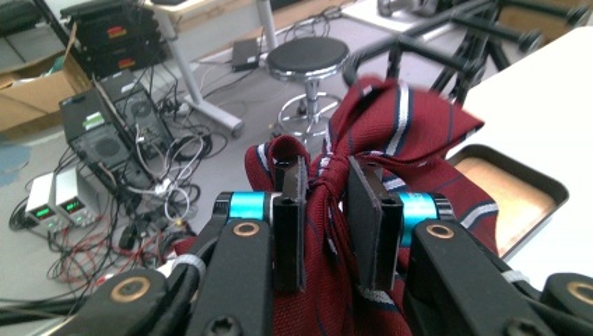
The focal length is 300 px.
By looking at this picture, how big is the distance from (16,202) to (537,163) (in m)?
1.968

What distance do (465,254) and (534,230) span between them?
0.263 m

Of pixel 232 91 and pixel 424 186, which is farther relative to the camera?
pixel 232 91

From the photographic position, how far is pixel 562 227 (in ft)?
0.914

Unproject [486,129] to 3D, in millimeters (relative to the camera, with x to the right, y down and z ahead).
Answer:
(243, -50, 387)

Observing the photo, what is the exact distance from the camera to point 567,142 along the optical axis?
352mm

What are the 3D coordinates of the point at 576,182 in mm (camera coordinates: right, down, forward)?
(290, 15, 311)

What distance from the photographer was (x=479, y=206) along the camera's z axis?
0.151 meters

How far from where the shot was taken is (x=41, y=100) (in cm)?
177.8

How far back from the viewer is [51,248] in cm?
123.0

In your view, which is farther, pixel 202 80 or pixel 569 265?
pixel 202 80

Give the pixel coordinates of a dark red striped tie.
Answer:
(392, 133)

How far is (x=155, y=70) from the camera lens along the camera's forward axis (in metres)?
2.320

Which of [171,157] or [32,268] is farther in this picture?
[171,157]

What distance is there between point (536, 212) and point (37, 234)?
1.704 metres

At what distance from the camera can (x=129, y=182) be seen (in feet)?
4.242

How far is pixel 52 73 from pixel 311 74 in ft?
5.364

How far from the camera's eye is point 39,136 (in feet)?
6.101
